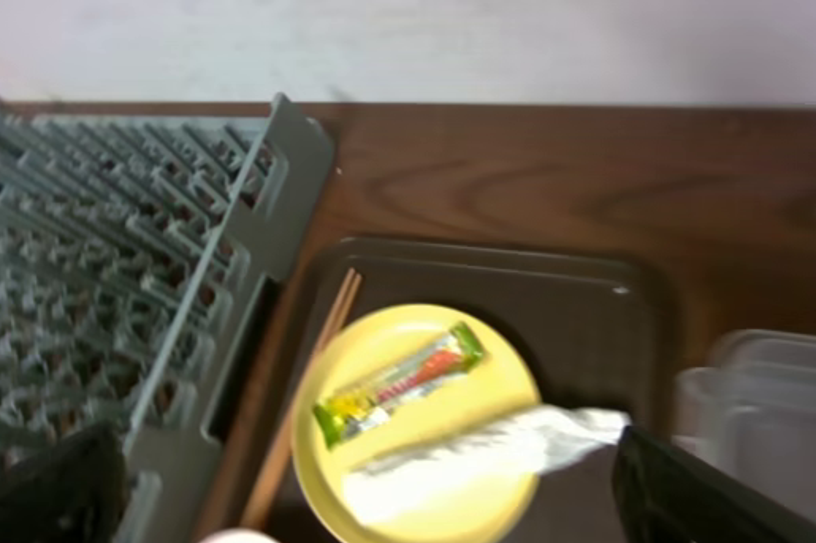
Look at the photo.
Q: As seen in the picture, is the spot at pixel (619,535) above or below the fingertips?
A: below
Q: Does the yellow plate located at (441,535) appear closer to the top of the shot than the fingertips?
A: no
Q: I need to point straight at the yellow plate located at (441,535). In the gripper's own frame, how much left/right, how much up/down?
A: right: 5 cm, then down: 23 cm
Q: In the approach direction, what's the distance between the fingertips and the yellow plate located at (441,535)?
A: approx. 17 cm
